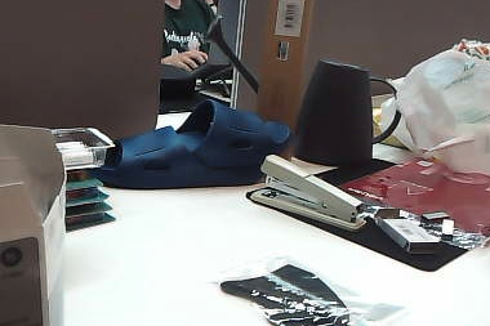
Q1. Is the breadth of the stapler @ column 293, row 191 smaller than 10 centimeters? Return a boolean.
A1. True

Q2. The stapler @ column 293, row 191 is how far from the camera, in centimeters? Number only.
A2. 80.3

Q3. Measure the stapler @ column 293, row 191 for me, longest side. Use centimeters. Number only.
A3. 14.0

